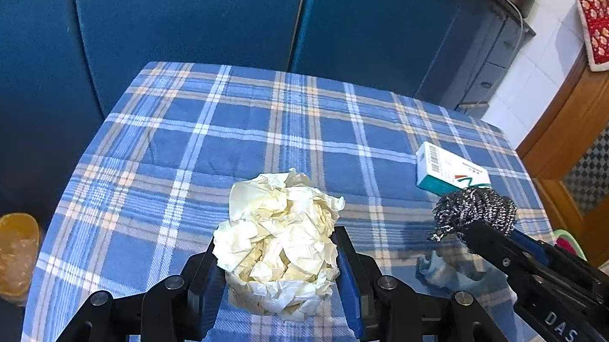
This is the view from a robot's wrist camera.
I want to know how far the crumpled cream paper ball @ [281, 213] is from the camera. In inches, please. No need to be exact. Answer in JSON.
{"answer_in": 4}

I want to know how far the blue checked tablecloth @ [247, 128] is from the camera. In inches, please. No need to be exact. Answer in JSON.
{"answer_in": 9}

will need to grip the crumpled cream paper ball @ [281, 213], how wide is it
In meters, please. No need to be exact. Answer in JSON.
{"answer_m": 0.05}

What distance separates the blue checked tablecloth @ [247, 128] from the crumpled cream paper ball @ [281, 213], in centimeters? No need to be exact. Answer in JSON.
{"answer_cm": 14}

